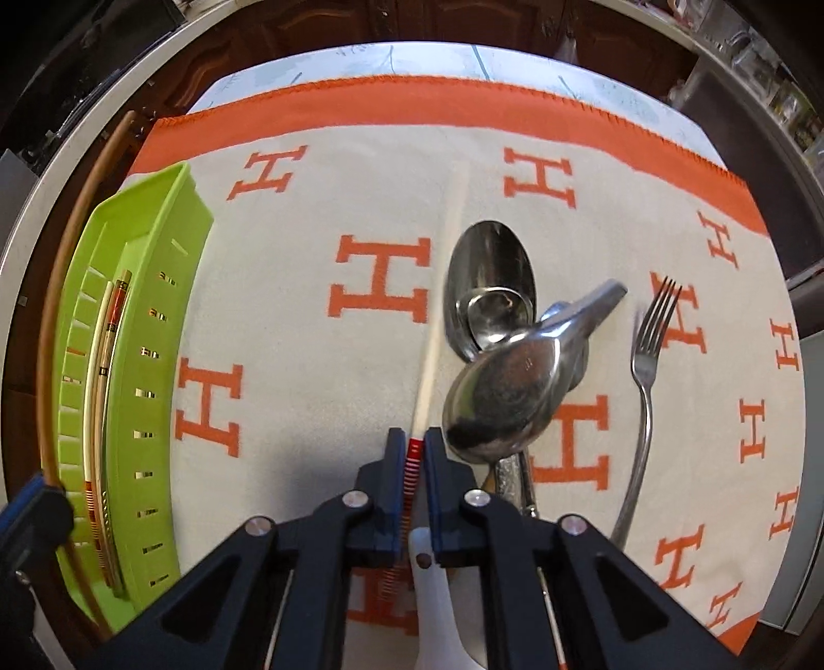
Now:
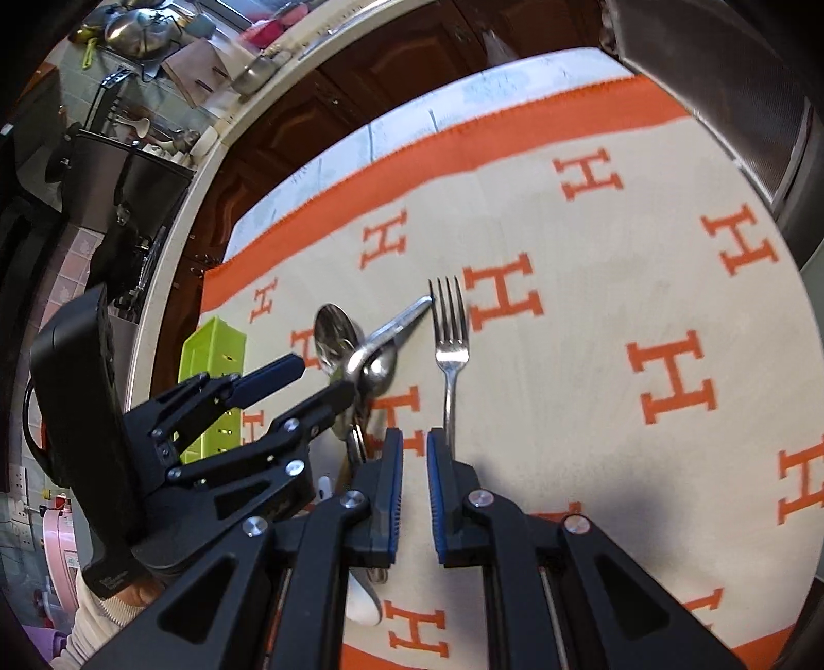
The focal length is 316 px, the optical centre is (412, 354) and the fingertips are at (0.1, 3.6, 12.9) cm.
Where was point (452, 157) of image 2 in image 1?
[612, 141]
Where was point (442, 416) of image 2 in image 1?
[635, 439]
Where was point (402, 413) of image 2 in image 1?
[584, 429]
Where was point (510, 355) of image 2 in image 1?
[684, 382]
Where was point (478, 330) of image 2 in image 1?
[665, 347]
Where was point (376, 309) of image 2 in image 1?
[545, 262]
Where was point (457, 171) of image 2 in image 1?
[621, 159]
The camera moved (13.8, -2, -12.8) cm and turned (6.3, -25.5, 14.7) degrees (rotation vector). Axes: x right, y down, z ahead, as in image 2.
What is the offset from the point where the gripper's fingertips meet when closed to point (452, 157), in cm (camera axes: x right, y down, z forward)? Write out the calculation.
Match in image 1: (612, 141)
Lens distortion: too large to triangulate
Depth by eye ≈ 24.2 cm
Right of the camera ≈ 3.6 cm
Down from the camera ≈ -17.6 cm
From the fingertips = (right, down, depth) − fingertips = (3.6, -17.6, 24.2) − (0.1, 3.6, 12.9) = (3.5, -21.2, 11.3) cm
Between the fingers? no
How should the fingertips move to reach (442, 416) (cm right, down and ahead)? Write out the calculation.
Match in image 1: (635, 439)
Lens distortion: too large to triangulate
Depth by eye ≈ 18.7 cm
Right of the camera = (x − centre x) × depth / focal length = (442 − 412) × 18.7 / 316 = 1.8 cm
Down from the camera = (y − centre y) × depth / focal length = (416 − 354) × 18.7 / 316 = 3.7 cm
From the fingertips = (right, down, depth) − fingertips = (1.8, 3.7, 18.7) − (0.1, 3.6, 12.9) = (1.7, 0.1, 5.8) cm
Between the fingers? no
